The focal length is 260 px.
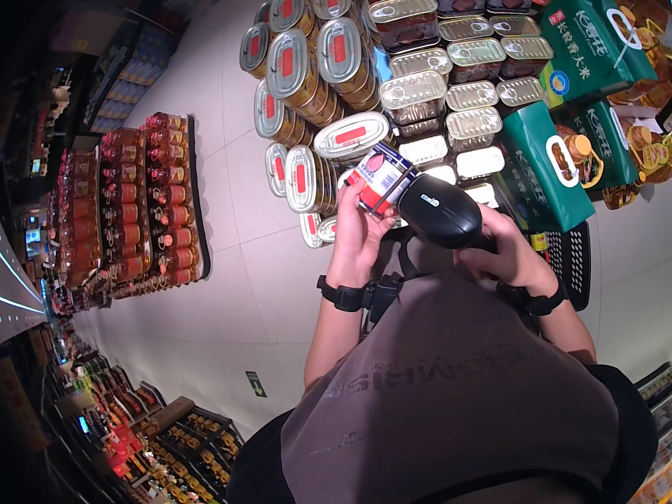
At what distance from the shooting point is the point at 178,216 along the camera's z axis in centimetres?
170.8

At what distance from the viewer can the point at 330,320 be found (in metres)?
0.361

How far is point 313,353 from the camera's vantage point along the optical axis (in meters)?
0.369

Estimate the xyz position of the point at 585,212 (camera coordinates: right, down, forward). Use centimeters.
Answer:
(45.2, -7.4, 30.2)

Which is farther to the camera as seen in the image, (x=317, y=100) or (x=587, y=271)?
(x=587, y=271)

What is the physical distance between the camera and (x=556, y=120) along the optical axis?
422 millimetres

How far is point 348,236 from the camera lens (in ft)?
1.098

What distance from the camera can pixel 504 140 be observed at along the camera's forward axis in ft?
1.304

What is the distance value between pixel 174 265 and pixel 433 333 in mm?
1961

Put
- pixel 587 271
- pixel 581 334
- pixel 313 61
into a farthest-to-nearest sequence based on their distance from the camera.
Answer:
1. pixel 587 271
2. pixel 313 61
3. pixel 581 334

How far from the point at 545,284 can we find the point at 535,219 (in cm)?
29.3

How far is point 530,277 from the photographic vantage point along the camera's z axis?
0.237 meters

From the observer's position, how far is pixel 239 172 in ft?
5.879

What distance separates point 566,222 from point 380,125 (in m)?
0.389

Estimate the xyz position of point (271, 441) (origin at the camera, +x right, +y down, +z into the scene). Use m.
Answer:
(-0.066, 0.173, 0.185)

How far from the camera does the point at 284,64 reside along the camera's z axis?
31.9 cm

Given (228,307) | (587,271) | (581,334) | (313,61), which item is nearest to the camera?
(581,334)

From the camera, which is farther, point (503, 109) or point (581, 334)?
point (503, 109)

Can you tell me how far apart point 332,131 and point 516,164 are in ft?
1.223

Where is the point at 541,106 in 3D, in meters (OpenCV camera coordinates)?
(0.360, -0.268, 0.298)

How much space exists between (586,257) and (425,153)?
865 mm

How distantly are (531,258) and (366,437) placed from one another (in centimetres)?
25.6

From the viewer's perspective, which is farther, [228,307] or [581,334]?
[228,307]
